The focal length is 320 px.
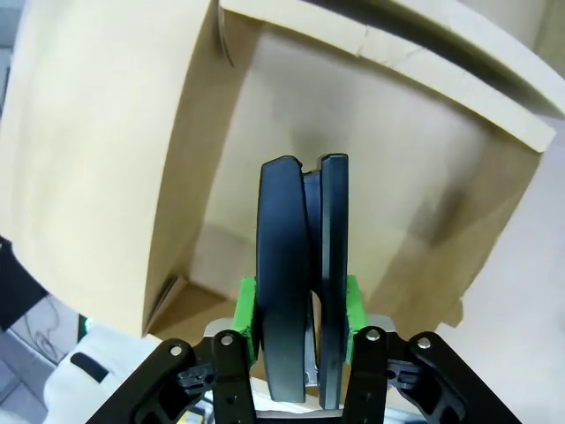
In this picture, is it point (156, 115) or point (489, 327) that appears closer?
point (156, 115)

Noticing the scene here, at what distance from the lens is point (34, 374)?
217.0 cm

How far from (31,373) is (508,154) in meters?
3.625

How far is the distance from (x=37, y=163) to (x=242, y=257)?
0.599 feet

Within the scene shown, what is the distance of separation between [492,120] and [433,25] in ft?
0.168

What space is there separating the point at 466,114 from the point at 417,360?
0.179m

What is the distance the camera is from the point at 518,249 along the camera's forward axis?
22.2 centimetres

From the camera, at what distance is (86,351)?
1.159ft

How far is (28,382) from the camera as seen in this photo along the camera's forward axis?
218.7 cm

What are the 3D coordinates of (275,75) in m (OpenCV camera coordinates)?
(-0.005, -0.100, 0.211)

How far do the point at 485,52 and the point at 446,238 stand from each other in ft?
0.481

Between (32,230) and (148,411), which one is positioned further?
(32,230)

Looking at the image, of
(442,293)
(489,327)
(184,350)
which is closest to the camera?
(184,350)

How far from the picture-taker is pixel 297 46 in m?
0.201

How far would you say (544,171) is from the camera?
0.641 feet

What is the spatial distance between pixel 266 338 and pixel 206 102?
133 millimetres

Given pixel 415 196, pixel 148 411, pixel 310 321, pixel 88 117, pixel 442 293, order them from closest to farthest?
pixel 148 411 → pixel 310 321 → pixel 88 117 → pixel 442 293 → pixel 415 196

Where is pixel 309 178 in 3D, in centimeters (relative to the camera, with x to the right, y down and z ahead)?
(1.1, -1.6, 12.8)

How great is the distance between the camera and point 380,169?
223 mm

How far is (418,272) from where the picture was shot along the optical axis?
0.801 feet

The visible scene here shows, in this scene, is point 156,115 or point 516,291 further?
point 516,291

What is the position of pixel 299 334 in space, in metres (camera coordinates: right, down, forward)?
(0.007, 0.050, 0.133)

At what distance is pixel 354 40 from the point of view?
0.392ft
